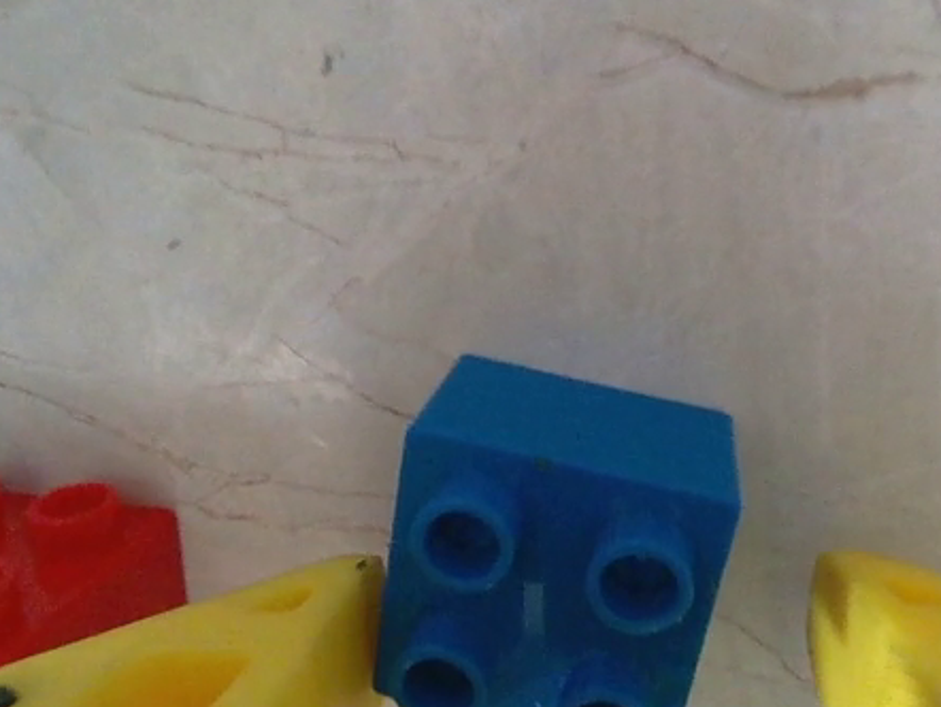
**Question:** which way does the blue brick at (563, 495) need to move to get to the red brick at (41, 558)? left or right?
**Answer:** left

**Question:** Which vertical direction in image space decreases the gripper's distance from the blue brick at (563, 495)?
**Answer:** up

